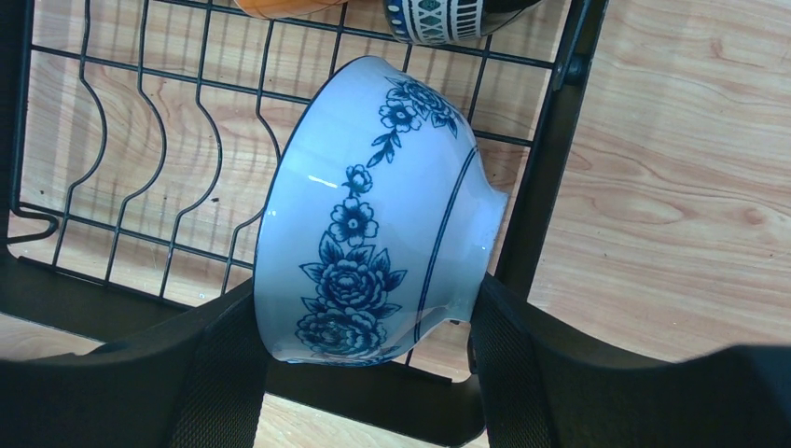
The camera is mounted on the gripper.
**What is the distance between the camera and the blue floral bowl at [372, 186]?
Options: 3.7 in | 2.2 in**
3.7 in

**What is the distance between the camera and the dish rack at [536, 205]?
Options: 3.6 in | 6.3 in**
6.3 in

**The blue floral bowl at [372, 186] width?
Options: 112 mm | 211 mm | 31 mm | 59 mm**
59 mm

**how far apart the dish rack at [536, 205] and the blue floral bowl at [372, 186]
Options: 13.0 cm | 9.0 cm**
9.0 cm

